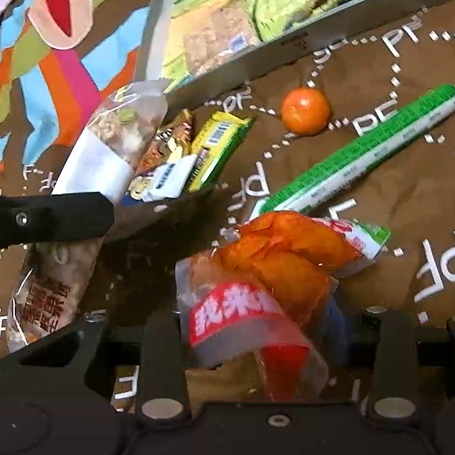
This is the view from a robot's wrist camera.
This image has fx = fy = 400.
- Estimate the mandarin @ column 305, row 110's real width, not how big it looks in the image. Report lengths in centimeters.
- Just about 3 centimeters.
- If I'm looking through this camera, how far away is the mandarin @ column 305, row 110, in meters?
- Estimated at 0.26 meters.
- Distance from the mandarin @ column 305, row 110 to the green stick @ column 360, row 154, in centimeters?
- Looks like 7 centimeters.
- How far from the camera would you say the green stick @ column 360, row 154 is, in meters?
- Estimated at 0.21 meters.
